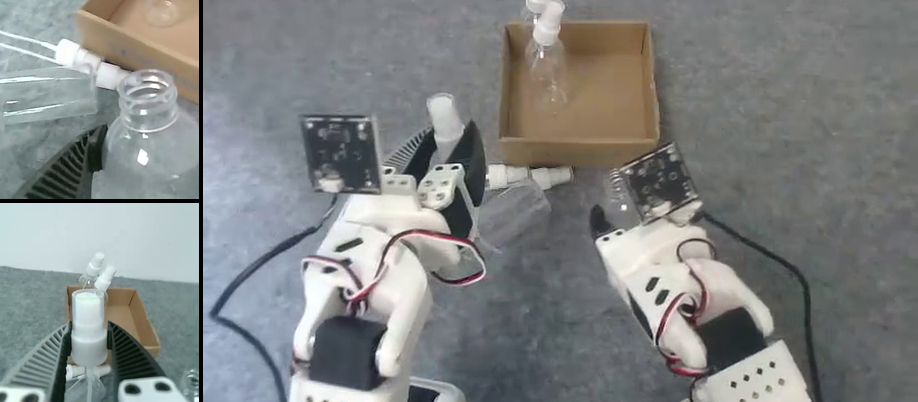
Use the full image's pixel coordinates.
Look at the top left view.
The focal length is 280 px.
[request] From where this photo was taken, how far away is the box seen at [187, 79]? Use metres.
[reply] 0.229 m or so.
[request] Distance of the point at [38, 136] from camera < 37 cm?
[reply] Yes.
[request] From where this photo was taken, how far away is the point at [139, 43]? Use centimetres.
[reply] Looks like 22.7 cm.
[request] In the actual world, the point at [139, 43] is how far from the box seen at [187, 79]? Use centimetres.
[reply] Around 5.0 cm, point to point.
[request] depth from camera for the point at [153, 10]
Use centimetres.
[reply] It's roughly 32.0 cm from the lens.
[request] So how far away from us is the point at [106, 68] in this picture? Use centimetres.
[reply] Roughly 26.5 cm from the viewpoint.
